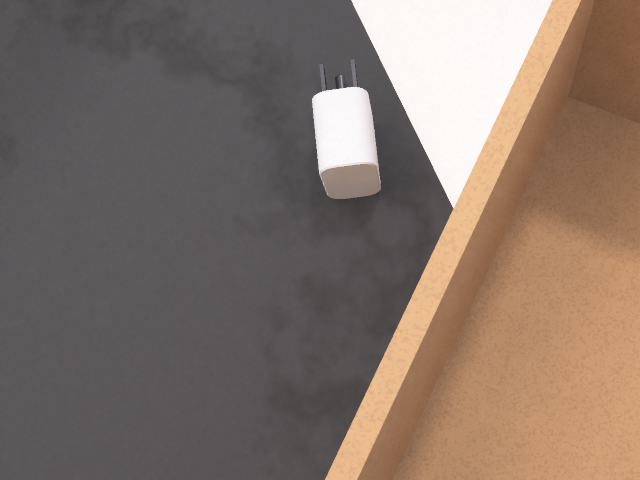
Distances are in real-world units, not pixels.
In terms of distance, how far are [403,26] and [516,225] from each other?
10.4cm

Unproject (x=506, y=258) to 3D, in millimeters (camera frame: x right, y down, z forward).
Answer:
(74, 7, 377)

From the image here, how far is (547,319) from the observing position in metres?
0.37

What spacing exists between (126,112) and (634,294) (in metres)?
0.23

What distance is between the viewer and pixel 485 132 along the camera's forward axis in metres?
0.40

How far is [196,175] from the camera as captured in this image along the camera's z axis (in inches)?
16.08

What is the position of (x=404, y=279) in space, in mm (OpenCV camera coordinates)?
(34, 16, 384)

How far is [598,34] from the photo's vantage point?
0.34 meters

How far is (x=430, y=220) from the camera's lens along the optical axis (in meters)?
0.39

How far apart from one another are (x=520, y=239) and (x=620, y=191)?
0.145 ft

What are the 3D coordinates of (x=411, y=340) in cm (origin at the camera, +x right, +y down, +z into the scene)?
(2.5, 2.7, 25.5)

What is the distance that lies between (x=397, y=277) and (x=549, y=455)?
0.294ft

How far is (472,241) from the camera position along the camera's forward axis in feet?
0.89

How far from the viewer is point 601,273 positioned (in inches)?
14.60

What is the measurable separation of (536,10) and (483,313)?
136mm

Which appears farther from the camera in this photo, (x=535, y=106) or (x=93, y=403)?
(x=93, y=403)

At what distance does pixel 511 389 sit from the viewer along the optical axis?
1.191 feet

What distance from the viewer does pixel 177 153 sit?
41.2 centimetres

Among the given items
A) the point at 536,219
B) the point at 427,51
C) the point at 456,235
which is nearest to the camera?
the point at 456,235

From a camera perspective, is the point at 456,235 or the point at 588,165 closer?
the point at 456,235

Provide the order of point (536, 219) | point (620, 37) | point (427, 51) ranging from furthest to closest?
point (427, 51)
point (536, 219)
point (620, 37)

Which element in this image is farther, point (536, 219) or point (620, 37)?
point (536, 219)

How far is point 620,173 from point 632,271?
4.1cm
